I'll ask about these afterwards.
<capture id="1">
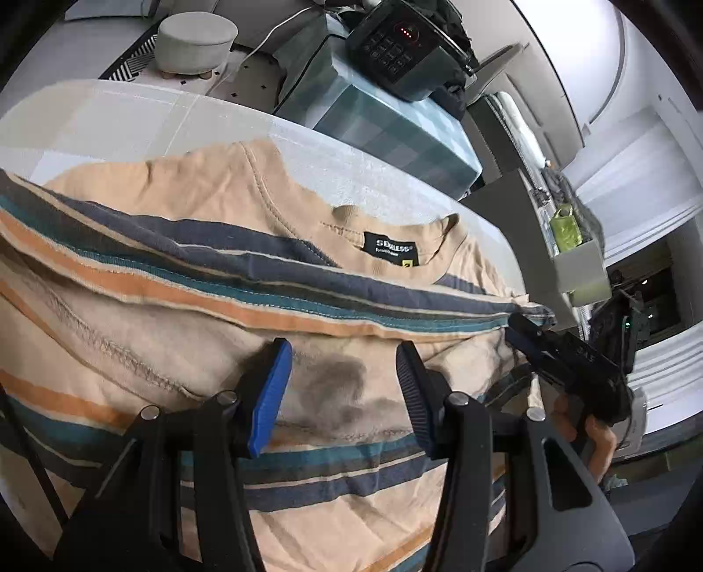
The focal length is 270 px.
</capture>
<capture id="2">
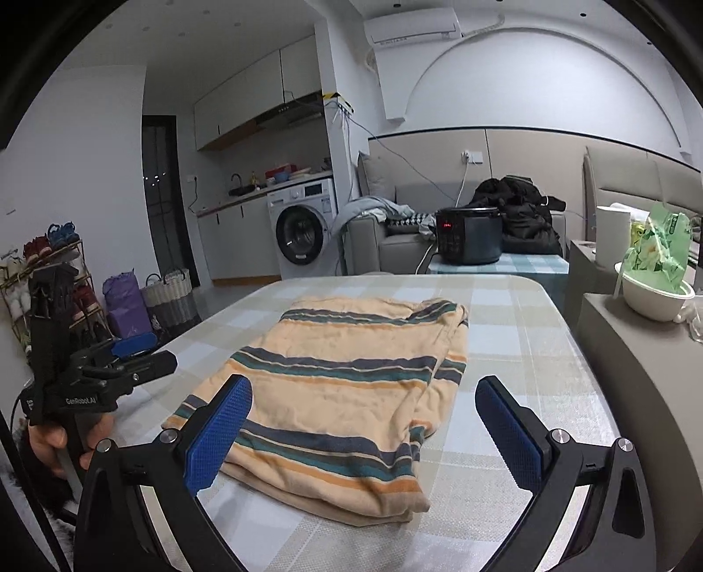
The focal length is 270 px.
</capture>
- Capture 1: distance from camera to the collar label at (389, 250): 8.6 inches
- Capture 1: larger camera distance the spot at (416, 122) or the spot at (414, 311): The spot at (416, 122)
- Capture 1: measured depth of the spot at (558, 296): 20.7 inches
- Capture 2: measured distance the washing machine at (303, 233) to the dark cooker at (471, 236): 62.3 inches
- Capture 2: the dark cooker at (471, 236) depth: 37.9 inches
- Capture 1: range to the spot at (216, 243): 5.3 inches
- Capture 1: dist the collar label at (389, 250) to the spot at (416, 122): 23.8 inches
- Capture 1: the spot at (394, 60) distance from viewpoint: 20.9 inches
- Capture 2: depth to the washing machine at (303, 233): 86.6 inches
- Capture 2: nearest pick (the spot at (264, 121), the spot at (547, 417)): The spot at (547, 417)
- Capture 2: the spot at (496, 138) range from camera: 78.3 inches
